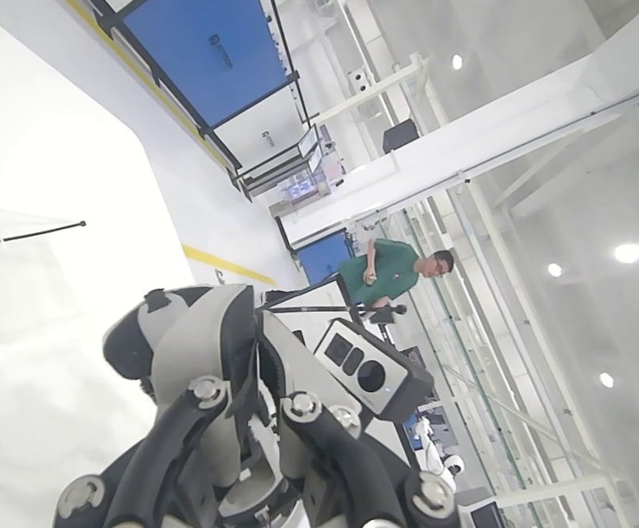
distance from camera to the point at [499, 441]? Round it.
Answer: As far as I can tell, the point at [499, 441] is 493 cm from the camera.
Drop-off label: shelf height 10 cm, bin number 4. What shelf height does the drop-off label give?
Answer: 10 cm
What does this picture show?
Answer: It shows a tilted view past a grey and black robotic gripper toward a person in a green shirt in a bright, white workspace.
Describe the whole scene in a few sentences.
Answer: The view is tilted sideways, with grey and black robotic gripper parts filling the bottom of the frame. A person in a green shirt and glasses stands in a bright, white industrial-looking room. Blue and white panels, a yellow floor line, overhead beams and ceiling lights are visible around them.
